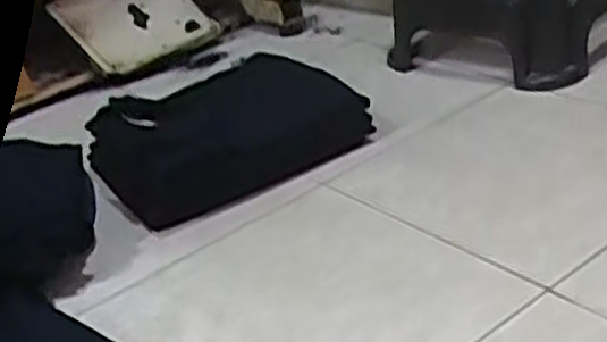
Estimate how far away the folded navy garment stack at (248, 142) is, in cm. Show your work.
Edge pixels: (101, 178), (350, 86)
Actual size ≈ 38.6 cm
Size in the image = √((350 − 101)² + (178 − 86)²) = 265 px
Focal length ≈ 850 px
Depth = focal length × actual size / size in the image = 850 × 38.6 / 265 = 123.8 cm
